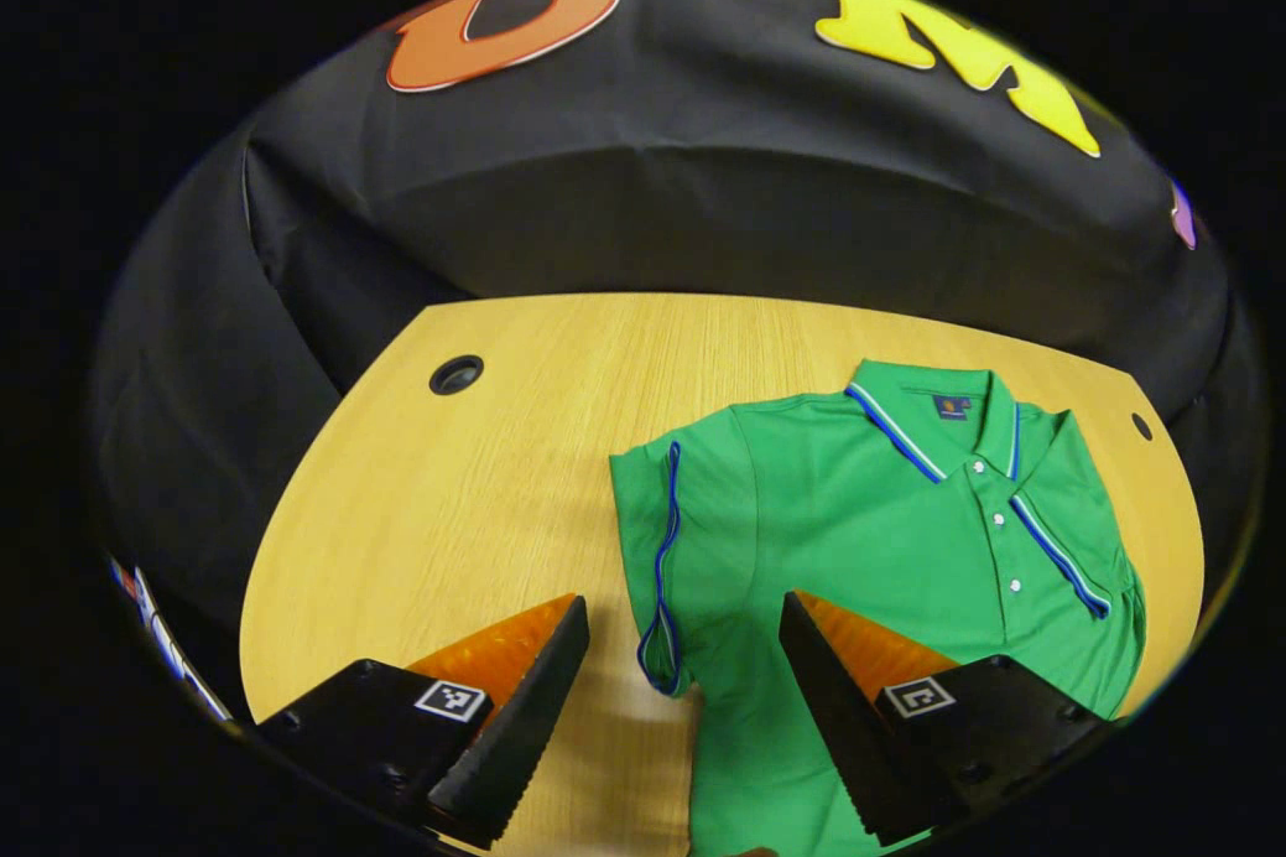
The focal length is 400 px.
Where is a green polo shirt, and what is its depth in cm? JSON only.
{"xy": [899, 495], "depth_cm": 21.9}
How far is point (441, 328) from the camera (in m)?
0.352
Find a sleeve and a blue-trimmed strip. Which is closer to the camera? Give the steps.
Sleeve: pixel (685, 489), depth ≈ 22.2 cm
Blue-trimmed strip: pixel (662, 622), depth ≈ 17.4 cm
Compare the depths: 17.4 < 22.2
Closer: blue-trimmed strip
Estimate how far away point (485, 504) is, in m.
0.220
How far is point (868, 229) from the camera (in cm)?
28.2
